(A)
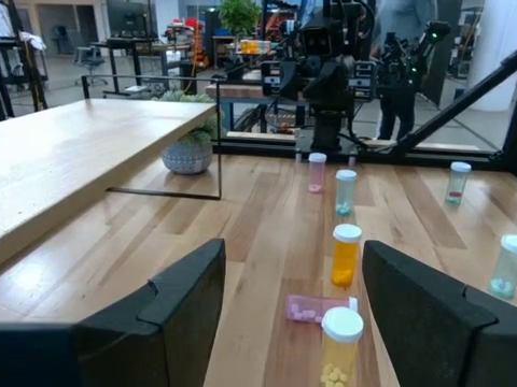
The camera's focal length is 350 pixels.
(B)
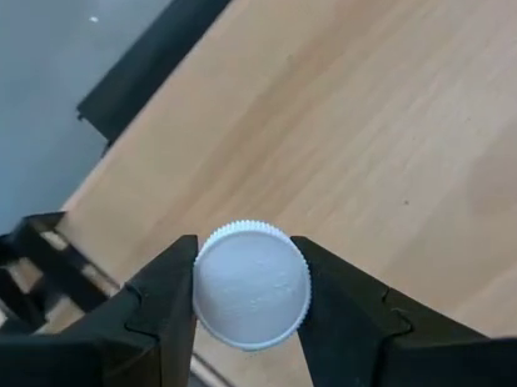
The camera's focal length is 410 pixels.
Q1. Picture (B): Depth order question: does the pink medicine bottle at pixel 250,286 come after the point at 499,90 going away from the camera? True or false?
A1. false

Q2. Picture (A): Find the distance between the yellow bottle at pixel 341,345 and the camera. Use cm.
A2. The camera is 22.9 cm from the yellow bottle at pixel 341,345.

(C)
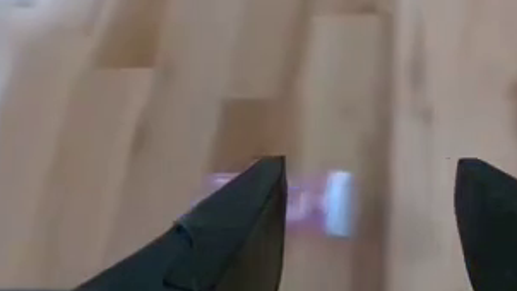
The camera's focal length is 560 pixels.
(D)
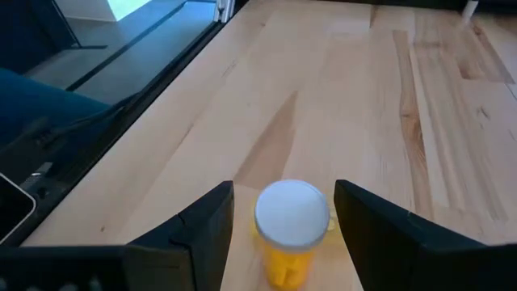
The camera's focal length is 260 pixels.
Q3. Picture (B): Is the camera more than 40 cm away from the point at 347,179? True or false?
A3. false

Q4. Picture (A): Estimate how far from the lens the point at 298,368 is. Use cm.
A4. Close to 27.2 cm.

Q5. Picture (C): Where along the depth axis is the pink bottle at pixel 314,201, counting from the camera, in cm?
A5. That's 25.0 cm.

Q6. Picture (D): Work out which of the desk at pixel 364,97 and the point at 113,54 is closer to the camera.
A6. That's the desk at pixel 364,97.

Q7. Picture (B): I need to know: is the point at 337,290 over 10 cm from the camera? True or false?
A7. false

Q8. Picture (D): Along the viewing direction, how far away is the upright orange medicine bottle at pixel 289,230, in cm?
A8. 8.7 cm or so.

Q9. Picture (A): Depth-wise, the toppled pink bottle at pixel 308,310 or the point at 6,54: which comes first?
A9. the toppled pink bottle at pixel 308,310

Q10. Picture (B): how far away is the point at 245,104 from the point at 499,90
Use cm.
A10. They're about 10.0 cm apart.

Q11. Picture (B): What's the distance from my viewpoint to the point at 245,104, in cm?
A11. I'd estimate 16.9 cm.

